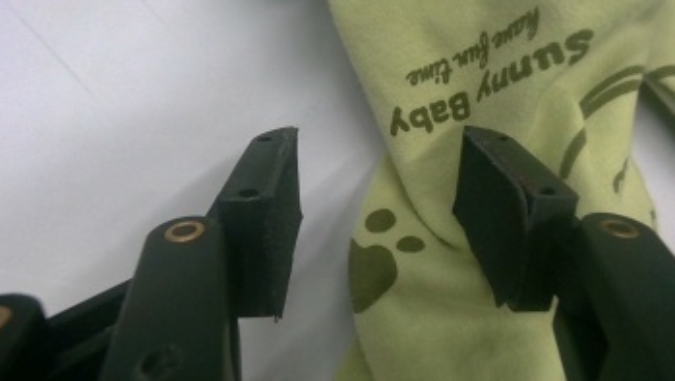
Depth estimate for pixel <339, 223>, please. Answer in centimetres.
That's 12 cm.
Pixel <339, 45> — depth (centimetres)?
The camera is 13 cm from pixel <339, 45>.
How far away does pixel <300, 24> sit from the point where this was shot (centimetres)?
About 13 cm from the camera.
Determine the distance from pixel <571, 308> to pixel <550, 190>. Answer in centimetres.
They're about 2 cm apart.
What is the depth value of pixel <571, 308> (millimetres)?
Close to 72 mm.
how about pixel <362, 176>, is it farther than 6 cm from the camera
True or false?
True
